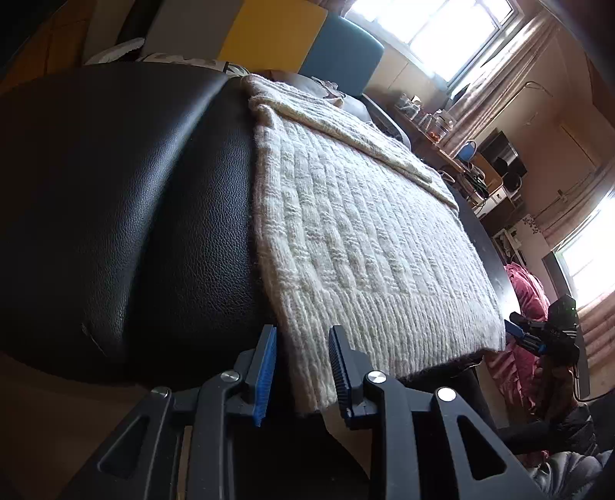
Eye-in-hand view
### Pick the farther one: pixel (177,87) or pixel (380,300). Answer in a sentence.
From the camera's viewpoint, the farther of pixel (177,87) and pixel (380,300) is pixel (177,87).

### Pixel (164,216) vs pixel (203,183), which is nearer the lens? Answer in a sentence.
Of pixel (164,216) and pixel (203,183), the one in front from the camera's view is pixel (164,216).

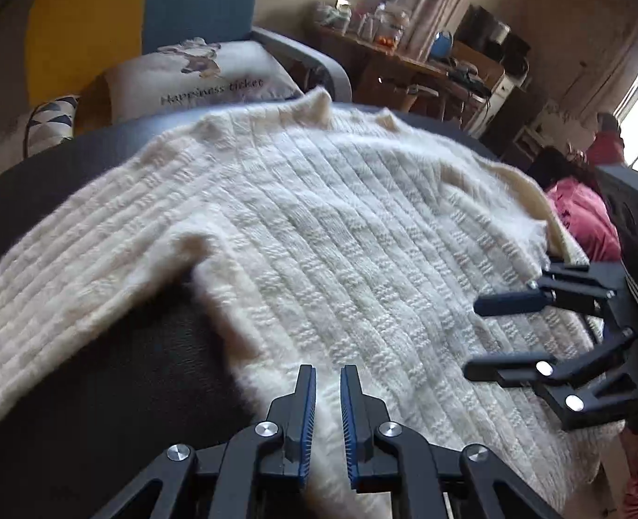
### Pick the farther one: pixel (506,85) or pixel (389,308). Answer in a sentence.
From the camera's viewpoint, the farther of pixel (506,85) and pixel (389,308) is pixel (506,85).

### Pixel (208,199) vs pixel (455,273), which is nearer the lens? Answer in a sentence.
Of pixel (208,199) and pixel (455,273), the one in front from the camera's view is pixel (208,199).

